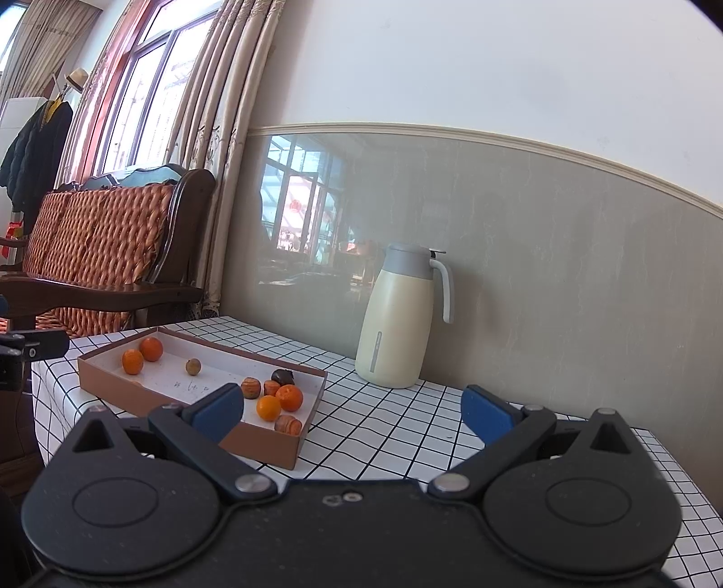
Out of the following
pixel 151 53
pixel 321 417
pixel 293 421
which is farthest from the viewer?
pixel 151 53

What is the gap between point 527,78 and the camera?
607mm

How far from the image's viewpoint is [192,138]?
89.5cm

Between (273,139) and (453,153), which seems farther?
(273,139)

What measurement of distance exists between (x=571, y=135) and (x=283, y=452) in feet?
2.75

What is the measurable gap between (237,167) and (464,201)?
2.103ft

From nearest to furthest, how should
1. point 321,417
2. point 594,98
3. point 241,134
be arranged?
point 321,417, point 594,98, point 241,134

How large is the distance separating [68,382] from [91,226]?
96.1cm

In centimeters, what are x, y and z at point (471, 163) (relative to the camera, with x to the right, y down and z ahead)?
(26.9, -32.4, 67.7)

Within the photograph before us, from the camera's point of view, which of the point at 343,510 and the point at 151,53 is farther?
the point at 151,53

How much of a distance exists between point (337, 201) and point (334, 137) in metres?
0.18

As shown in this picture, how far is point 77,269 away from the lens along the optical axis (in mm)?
947

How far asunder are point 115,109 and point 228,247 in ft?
5.68

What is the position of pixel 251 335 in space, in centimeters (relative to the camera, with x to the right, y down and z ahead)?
(-24.4, 6.9, 79.5)

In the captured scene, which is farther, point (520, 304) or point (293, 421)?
point (520, 304)

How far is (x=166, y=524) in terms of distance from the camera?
0.04m

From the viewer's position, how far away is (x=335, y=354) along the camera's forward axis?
0.78 metres

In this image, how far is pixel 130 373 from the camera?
0.43 meters

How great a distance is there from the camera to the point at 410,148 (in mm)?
731

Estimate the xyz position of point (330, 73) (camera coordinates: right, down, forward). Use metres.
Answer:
(-0.063, -0.682, 0.814)

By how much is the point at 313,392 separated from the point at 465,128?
0.67m

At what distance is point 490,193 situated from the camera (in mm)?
667

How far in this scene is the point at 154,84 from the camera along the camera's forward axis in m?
1.29
